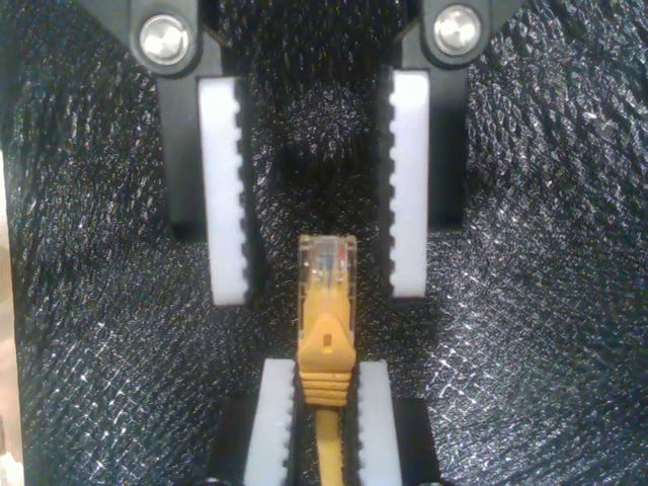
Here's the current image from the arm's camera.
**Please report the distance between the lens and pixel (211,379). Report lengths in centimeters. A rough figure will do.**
about 40 centimeters

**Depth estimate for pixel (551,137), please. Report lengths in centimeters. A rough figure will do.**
about 39 centimeters

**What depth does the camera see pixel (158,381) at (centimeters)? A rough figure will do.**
about 40 centimeters

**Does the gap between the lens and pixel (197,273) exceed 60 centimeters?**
no

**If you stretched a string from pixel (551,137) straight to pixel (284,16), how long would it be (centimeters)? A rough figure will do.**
about 19 centimeters

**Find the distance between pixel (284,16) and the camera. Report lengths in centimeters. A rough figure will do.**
about 41 centimeters

